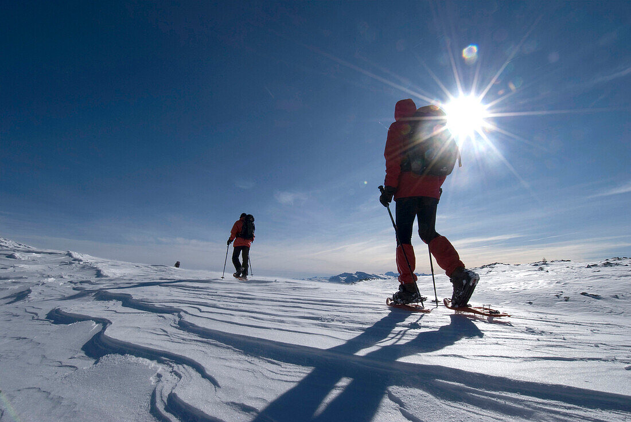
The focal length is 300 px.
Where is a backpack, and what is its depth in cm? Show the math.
Position in the image: (429, 145)
Edges: (425, 106), (433, 175)
Apparent size = sqrt((433 - 425)^2 + (175 - 106)^2) = 69 px
Real size ≈ 62.1 cm
Distance = focal length * real size / apparent size = 300 * 62.1 / 69 = 270.0 cm
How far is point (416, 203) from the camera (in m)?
2.672
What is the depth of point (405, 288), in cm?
259.4
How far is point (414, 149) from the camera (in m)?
2.672
